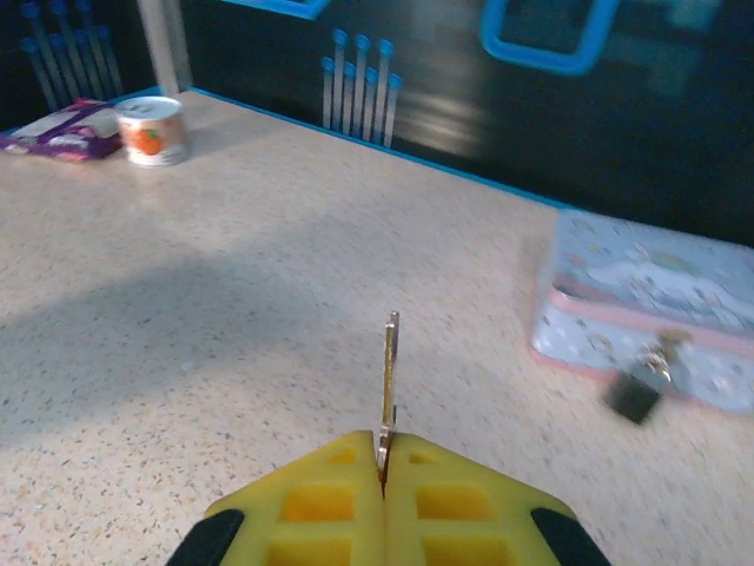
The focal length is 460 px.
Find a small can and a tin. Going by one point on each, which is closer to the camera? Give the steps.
Small can: pixel (150, 120), depth ≈ 53.3 cm
Tin: pixel (624, 283), depth ≈ 34.2 cm
Compare the depths: 34.2 < 53.3
Closer: tin
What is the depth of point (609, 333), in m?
0.336
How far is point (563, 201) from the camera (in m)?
0.603
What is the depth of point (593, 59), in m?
0.503
